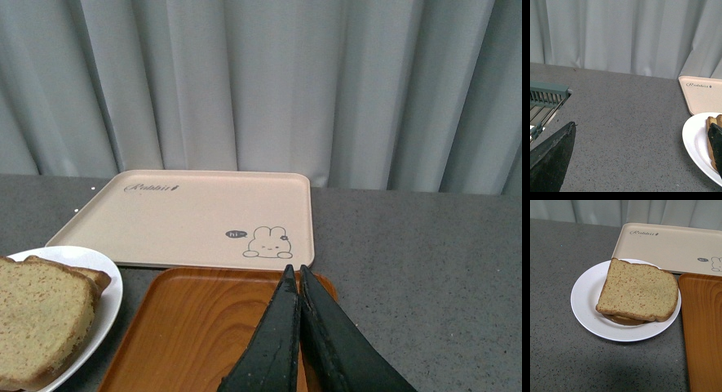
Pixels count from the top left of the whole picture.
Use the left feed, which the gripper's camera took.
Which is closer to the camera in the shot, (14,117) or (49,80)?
(49,80)

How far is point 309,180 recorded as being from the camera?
626 millimetres

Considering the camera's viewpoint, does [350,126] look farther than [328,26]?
Yes

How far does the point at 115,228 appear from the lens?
50.8 cm

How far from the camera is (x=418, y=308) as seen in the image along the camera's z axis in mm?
372

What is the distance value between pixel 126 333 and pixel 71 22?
0.487 metres

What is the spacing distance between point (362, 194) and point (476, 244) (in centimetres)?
19.3

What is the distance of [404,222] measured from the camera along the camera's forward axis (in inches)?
20.22

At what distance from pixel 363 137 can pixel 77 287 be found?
494mm

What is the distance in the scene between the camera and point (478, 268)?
0.425 metres

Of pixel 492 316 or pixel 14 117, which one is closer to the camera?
pixel 492 316

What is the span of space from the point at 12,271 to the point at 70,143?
0.364 metres

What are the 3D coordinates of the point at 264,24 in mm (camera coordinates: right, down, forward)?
(4, -267, 492)

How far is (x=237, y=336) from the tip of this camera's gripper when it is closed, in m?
0.271

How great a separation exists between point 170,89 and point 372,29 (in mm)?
343

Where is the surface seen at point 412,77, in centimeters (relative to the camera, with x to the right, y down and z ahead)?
(25.4, -20.6, 54.1)

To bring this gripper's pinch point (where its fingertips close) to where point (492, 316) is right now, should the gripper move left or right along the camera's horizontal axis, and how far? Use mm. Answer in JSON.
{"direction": "right", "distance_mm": 250}

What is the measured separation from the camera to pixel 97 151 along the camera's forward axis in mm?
634

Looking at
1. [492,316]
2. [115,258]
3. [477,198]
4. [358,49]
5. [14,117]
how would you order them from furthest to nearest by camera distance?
[14,117] > [477,198] > [358,49] > [115,258] > [492,316]

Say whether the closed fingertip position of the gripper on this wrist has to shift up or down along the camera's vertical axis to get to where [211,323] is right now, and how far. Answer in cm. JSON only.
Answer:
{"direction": "down", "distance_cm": 11.3}

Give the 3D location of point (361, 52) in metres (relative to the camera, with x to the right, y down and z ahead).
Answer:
(0.159, -0.234, 0.512)

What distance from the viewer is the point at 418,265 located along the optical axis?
0.432m

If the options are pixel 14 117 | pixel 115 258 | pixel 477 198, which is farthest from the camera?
pixel 14 117

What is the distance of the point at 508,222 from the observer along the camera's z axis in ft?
1.682

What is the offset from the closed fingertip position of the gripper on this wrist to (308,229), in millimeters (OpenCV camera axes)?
(64, 23, 395)

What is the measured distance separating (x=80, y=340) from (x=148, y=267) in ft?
0.502

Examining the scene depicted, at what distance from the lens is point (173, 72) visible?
21.49 inches
